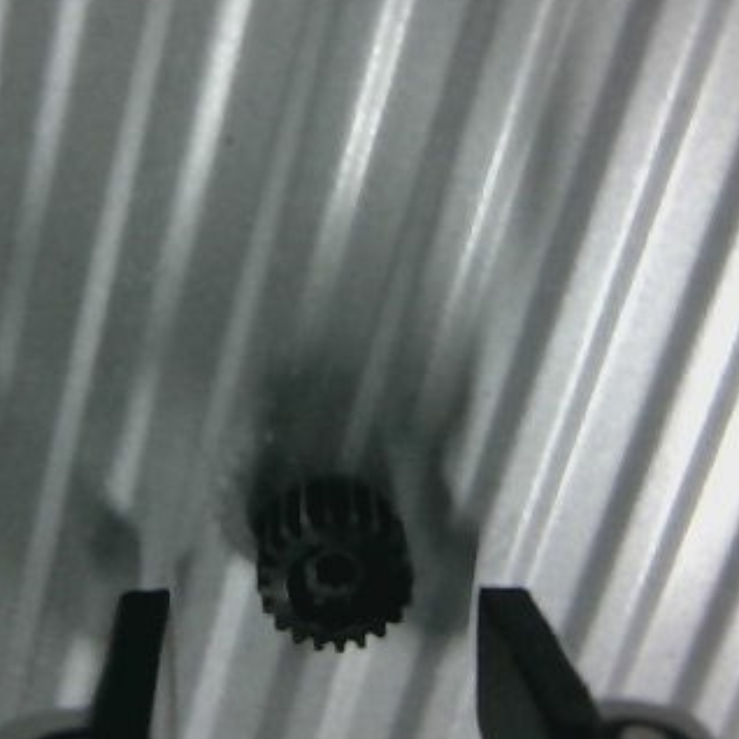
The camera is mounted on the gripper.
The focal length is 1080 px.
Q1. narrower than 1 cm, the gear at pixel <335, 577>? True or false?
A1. False

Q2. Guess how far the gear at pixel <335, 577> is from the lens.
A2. 15.0 cm

